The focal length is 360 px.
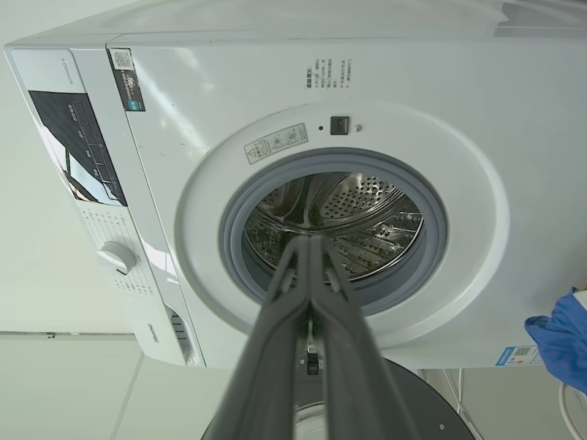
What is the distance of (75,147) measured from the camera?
0.45m

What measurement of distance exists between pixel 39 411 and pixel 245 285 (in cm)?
131.3

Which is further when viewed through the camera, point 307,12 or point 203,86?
point 307,12

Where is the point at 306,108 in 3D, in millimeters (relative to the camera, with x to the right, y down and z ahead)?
(14, -127, 414)

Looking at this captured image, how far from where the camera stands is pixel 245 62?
0.37m

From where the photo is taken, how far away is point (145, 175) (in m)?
0.46

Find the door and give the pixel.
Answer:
[425,421]

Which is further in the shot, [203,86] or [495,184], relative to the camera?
[495,184]

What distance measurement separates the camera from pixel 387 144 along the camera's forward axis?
0.45 m

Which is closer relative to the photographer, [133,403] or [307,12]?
[307,12]

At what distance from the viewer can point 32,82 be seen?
40.6 centimetres

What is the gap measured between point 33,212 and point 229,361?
0.94 meters

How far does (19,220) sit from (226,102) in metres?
1.19

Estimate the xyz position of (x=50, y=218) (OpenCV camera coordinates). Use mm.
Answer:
(-811, -4, 1216)

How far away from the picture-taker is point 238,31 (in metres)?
0.39

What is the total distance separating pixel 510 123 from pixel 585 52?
0.10 m

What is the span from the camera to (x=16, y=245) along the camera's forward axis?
1.29m

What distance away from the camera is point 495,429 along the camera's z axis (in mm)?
979
